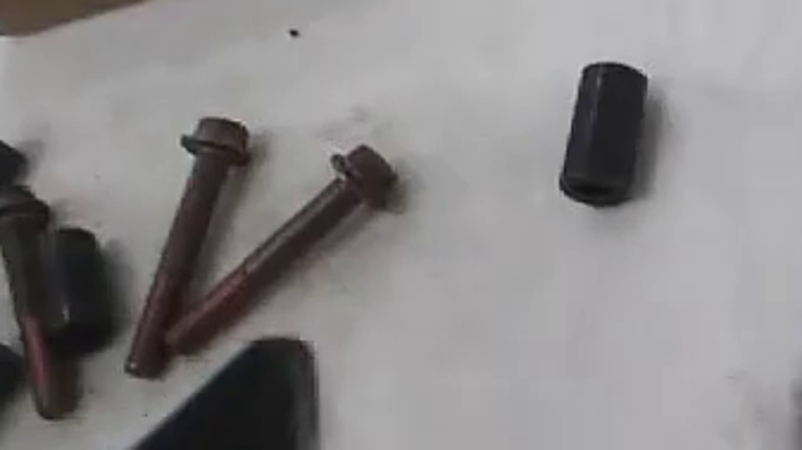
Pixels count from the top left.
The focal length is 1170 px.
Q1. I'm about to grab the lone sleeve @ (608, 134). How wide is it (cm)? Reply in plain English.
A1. To fit around the lone sleeve @ (608, 134), the fingers should spread 1.9cm.

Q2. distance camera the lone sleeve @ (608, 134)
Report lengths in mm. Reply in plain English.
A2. The range from the camera to the lone sleeve @ (608, 134) is 286mm.

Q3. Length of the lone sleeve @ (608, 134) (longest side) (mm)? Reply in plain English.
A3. The span of the lone sleeve @ (608, 134) along its longest direction is 36mm.

